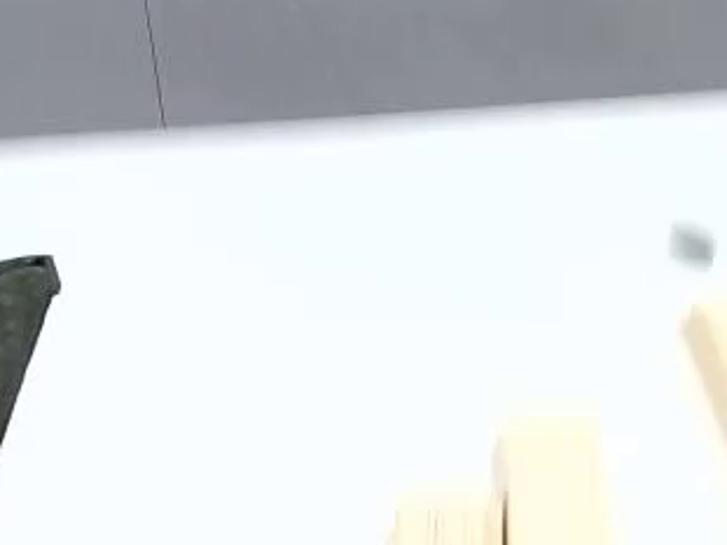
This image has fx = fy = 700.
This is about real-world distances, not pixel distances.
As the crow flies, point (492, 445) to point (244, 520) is 4.2 in.
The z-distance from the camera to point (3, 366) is 3.6 in.
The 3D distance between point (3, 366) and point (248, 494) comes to 8.4 in.
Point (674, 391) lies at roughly 13.1 in from the camera.
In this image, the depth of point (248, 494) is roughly 11.4 in.
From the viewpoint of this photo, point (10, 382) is 3.7 in away.
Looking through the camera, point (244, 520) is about 11.1 in away.
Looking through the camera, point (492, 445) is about 12.1 in away.
